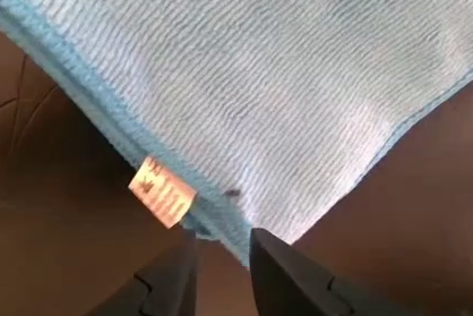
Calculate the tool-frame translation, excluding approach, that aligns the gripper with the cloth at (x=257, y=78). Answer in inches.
0.5 in right, then 1.8 in up.
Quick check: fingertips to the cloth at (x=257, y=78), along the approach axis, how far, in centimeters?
~3.2 cm.
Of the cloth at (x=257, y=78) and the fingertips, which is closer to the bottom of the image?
The fingertips.
